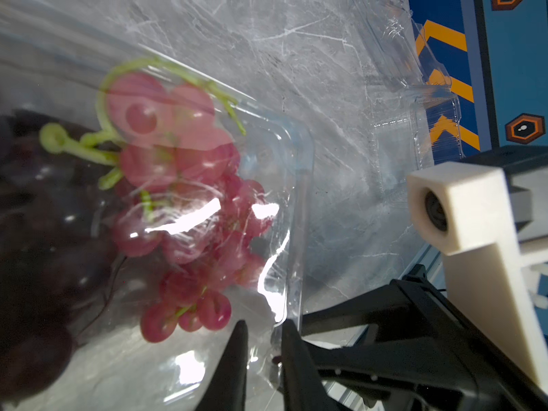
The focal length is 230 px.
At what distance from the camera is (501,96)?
1.276 feet

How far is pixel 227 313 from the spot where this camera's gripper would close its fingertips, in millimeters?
44

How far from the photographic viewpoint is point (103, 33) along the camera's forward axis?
0.120m

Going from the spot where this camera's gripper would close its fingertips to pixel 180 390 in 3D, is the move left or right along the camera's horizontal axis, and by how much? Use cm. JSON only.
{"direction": "left", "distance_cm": 5.4}

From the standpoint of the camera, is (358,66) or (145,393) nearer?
(145,393)

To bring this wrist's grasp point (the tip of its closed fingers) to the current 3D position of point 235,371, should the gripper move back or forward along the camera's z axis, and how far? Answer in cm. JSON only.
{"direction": "back", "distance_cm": 2.8}

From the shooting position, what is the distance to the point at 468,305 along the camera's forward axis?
12.2 cm

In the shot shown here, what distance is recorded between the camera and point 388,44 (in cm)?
32.3

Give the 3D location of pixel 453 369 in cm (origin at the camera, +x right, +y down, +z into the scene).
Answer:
(7.5, 6.4, 10.0)

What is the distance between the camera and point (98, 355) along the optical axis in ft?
0.379

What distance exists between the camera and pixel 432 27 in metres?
0.420

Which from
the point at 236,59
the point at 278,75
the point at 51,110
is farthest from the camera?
the point at 278,75

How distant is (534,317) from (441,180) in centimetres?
5.9

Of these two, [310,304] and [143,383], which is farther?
[310,304]

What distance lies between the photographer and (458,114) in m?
0.434

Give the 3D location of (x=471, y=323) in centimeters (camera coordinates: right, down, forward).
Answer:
(10.2, 5.7, 12.3)

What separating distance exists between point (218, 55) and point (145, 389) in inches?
7.98

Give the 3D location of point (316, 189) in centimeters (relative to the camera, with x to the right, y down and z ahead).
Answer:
(4.0, -1.4, 22.3)

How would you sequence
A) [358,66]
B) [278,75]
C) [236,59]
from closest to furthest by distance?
[236,59] → [278,75] → [358,66]

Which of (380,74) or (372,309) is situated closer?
(372,309)

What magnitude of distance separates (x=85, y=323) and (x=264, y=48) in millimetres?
207

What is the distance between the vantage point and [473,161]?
4.09 inches

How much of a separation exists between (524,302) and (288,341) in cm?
9.1

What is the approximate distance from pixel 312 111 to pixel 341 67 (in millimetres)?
75

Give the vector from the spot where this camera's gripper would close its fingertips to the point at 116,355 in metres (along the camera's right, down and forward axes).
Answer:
(-0.081, 0.025, 0.024)

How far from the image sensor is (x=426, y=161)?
39.6 centimetres

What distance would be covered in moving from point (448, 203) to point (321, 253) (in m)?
0.143
